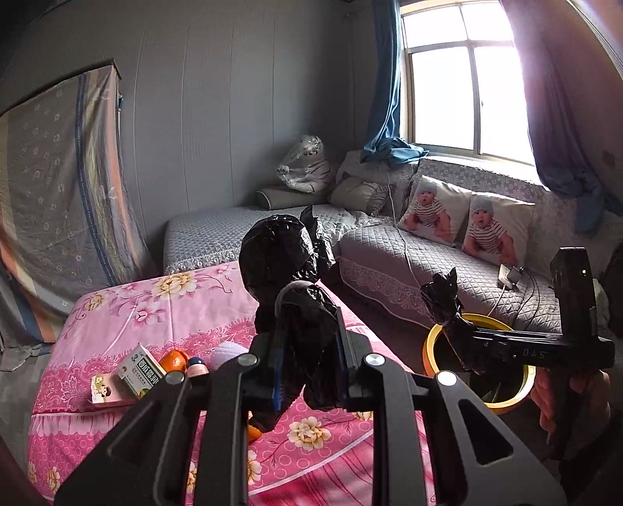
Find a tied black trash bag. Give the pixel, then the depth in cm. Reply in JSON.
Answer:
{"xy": [284, 272], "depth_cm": 12.0}

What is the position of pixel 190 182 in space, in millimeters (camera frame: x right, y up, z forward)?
(-963, 561, 1678)

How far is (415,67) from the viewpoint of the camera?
161.5 cm

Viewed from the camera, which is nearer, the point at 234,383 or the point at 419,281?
the point at 234,383

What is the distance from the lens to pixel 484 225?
1.01m

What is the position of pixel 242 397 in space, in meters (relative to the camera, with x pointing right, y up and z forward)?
(-0.021, -0.044, 0.061)

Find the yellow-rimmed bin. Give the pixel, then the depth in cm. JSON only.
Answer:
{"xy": [432, 346], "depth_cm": 39.9}

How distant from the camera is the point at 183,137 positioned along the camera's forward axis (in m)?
1.51

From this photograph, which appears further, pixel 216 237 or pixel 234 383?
pixel 216 237

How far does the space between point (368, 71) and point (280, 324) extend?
268.9 centimetres

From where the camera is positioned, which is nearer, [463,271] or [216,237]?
[463,271]

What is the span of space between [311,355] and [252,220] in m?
1.54

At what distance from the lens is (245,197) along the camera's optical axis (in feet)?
6.51

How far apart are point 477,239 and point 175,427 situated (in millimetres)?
1340

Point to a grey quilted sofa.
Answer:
(448, 264)

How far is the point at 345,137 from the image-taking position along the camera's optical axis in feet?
7.67

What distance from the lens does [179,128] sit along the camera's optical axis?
1460mm

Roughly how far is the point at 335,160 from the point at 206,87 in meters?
1.33

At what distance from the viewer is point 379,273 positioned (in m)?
1.12

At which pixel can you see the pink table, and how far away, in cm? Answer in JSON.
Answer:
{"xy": [156, 303], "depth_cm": 47.3}

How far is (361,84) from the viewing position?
2.06m
